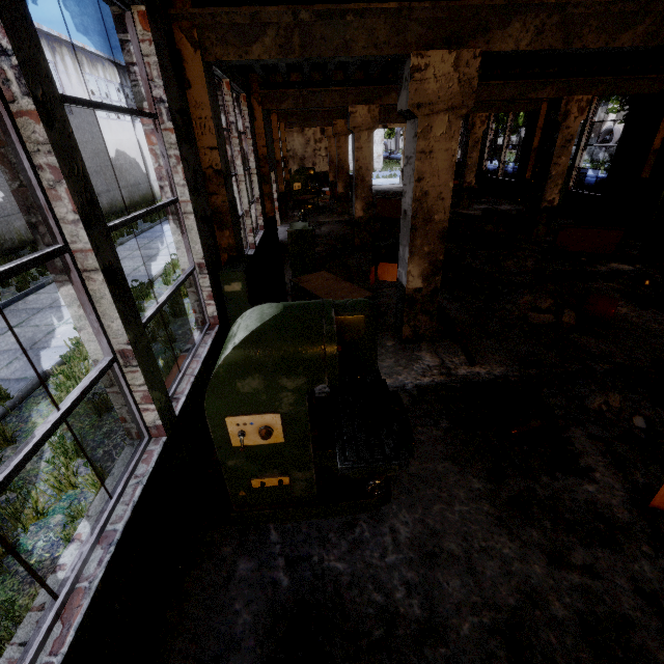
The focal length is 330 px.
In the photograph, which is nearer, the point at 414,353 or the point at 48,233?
the point at 48,233

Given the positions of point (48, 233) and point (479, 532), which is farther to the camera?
point (479, 532)

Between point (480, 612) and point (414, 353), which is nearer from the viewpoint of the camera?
point (480, 612)

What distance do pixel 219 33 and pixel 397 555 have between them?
5511 millimetres

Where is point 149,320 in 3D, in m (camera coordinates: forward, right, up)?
(2.84, -1.56, 0.10)

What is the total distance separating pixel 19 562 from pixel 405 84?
641cm

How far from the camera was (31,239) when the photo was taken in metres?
13.5

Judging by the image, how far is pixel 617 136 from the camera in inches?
1334

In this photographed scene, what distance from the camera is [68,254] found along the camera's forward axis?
1950mm

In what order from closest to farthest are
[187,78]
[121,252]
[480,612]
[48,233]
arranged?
[48,233] < [480,612] < [187,78] < [121,252]

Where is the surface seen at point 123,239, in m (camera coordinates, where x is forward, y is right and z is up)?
(13.42, -8.41, 3.75)

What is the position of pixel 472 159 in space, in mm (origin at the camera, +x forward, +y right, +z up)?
(15344, 6497, 7984)

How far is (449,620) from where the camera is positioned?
95.5 inches

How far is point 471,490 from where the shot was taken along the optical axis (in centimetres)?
332

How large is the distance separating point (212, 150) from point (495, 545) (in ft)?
16.9

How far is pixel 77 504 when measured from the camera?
346 centimetres

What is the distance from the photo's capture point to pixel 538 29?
3.82 metres

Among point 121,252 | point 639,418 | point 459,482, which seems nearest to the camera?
point 459,482

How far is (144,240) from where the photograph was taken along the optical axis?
13.7m

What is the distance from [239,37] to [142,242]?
1182 centimetres

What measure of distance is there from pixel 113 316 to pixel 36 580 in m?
2.58

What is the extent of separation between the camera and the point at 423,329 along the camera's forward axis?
5.59m

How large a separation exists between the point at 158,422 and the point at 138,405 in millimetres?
217
